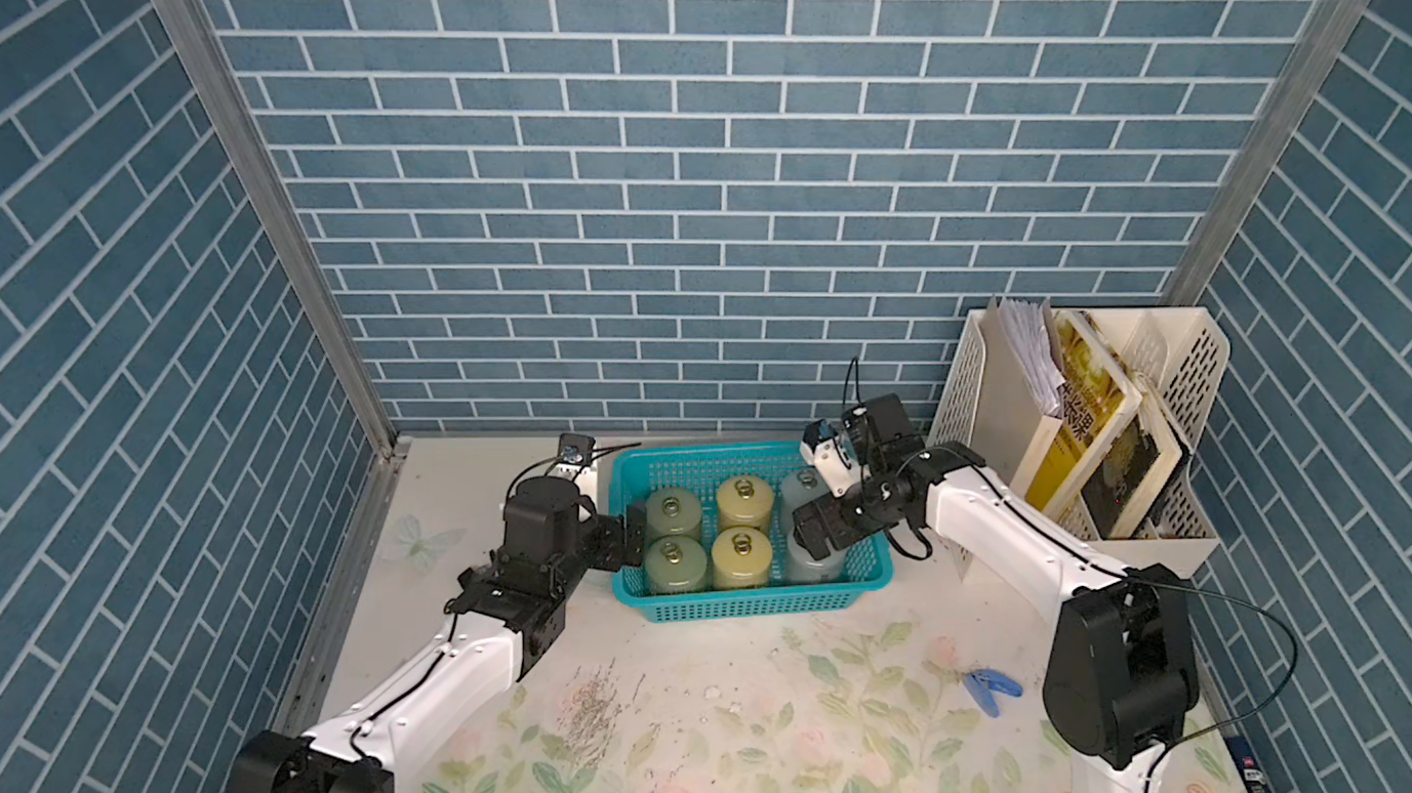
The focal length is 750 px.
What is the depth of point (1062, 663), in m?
0.552
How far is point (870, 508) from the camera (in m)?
0.814
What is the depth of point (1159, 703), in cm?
55.1
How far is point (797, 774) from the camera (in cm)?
88.9
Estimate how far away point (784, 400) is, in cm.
122.8
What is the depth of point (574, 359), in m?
1.162
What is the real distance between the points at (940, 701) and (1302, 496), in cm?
47.2
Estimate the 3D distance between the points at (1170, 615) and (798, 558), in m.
0.492
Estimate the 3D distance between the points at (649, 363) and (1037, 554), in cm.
71.7
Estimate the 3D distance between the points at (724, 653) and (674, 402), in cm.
43.9
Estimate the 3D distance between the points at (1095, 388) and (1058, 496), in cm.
15.9
